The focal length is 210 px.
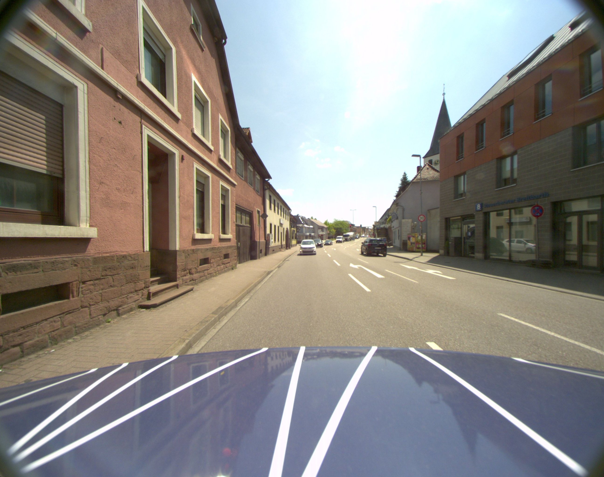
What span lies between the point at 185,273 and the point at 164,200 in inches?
79.9

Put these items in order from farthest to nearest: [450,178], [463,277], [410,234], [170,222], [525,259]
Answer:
[410,234] > [450,178] > [525,259] > [463,277] > [170,222]

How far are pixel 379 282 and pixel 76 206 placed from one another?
771 centimetres

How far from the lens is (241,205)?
12.0m

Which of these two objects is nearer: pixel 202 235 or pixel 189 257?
pixel 189 257

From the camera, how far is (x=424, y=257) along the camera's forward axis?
617 inches

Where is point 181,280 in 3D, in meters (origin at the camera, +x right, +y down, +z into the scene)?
(-3.29, 1.07, 5.73)

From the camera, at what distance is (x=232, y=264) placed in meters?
9.82

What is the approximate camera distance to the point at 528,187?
34.4 ft

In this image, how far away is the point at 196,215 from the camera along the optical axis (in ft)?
24.4

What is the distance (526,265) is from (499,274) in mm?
2826

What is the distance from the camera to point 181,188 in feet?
19.1

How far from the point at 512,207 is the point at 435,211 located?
1115cm

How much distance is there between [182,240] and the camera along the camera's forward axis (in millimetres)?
5808

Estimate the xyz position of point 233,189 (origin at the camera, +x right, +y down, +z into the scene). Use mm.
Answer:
(-3322, -2447, 10089)

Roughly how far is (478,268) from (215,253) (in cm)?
1244

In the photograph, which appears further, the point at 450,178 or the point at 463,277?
the point at 450,178

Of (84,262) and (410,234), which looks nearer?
(84,262)

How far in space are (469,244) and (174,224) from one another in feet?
66.3

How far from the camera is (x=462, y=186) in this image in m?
15.6

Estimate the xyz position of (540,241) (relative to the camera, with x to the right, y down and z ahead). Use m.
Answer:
(11.16, 0.03, 9.98)

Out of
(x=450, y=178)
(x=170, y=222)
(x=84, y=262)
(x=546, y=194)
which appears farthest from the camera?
(x=450, y=178)

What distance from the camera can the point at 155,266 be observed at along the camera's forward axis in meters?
5.36
